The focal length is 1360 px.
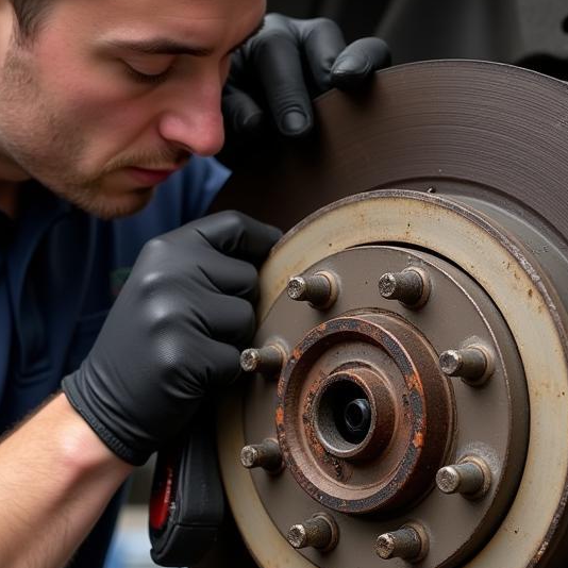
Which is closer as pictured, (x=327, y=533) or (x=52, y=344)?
(x=327, y=533)

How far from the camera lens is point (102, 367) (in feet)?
3.16

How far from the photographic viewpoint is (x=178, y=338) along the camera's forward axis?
0.94 m

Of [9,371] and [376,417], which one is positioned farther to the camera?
[9,371]

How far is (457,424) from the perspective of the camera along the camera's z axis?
0.85 meters

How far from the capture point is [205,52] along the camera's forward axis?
104 centimetres

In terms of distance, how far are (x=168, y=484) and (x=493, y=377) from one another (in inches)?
11.9

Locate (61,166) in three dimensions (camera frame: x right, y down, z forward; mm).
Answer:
(-176, -93, 1096)

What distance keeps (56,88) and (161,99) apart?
0.08m

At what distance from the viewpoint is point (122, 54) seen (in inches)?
40.4

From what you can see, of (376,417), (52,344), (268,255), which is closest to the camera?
(376,417)

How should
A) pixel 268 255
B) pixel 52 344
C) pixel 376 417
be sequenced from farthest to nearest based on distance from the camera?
pixel 52 344 > pixel 268 255 > pixel 376 417

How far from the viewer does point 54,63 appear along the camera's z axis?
1055mm

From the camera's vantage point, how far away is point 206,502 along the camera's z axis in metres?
0.99

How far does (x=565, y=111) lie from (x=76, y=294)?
1.69 feet

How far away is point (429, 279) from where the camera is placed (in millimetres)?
867

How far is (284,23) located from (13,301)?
12.8 inches

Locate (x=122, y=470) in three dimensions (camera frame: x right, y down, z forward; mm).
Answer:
(-115, 134, 980)

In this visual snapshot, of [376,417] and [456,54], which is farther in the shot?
[456,54]

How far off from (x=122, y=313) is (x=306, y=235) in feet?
0.47

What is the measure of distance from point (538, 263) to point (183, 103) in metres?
0.33

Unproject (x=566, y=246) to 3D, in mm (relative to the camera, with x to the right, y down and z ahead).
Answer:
(185, -25, 883)

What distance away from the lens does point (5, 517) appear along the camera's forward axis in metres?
0.94
